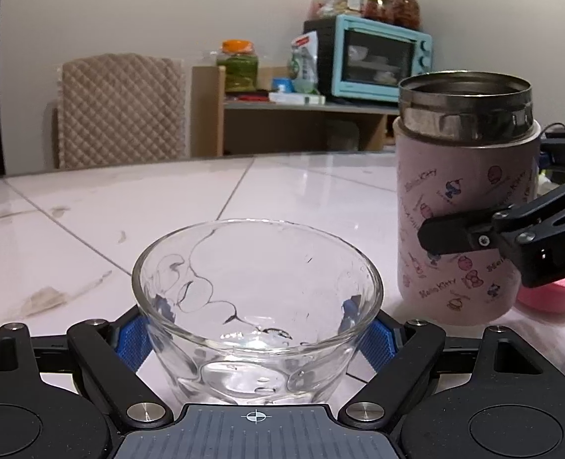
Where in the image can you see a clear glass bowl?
[256,309]

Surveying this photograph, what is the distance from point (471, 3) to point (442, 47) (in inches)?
8.71

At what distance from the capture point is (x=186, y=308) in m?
0.13

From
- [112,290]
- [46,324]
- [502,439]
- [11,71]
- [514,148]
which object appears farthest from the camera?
[11,71]

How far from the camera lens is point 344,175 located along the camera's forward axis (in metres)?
0.56

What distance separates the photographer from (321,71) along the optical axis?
1.19 m

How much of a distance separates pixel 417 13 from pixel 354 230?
120.8 cm

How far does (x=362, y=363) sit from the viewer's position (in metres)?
0.19

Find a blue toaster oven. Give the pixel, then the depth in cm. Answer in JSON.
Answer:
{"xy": [374, 60], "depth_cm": 118.7}

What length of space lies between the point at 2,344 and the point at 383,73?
1.36 m

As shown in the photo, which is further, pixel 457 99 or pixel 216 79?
pixel 216 79

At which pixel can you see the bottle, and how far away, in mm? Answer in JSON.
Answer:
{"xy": [466, 205], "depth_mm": 156}

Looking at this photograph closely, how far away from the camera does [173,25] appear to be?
110.2cm

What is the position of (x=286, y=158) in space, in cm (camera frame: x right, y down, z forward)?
(0.8, -12.5, 64.8)

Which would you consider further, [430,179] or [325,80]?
[325,80]

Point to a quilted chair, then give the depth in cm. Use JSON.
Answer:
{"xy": [122, 111], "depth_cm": 102.6}

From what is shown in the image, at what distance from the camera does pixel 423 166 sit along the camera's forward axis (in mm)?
163

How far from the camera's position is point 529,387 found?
0.213ft

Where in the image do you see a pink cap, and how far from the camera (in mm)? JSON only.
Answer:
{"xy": [552, 291], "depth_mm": 234}

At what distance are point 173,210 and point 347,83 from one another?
3.131 feet

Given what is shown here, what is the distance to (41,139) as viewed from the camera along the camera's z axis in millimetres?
1063

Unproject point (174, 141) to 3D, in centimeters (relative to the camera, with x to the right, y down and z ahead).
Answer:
(-34.6, -28.3, 114.1)
